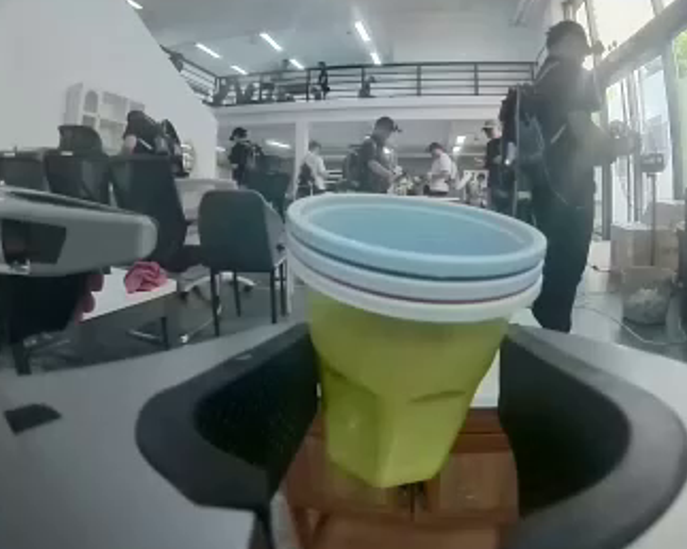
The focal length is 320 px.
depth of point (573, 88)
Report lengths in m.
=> 1.05
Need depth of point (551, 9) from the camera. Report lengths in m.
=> 3.60
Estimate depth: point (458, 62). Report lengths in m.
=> 5.23
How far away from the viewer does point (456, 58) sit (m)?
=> 5.22
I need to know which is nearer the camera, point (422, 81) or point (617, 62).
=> point (617, 62)
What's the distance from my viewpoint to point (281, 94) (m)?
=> 6.67
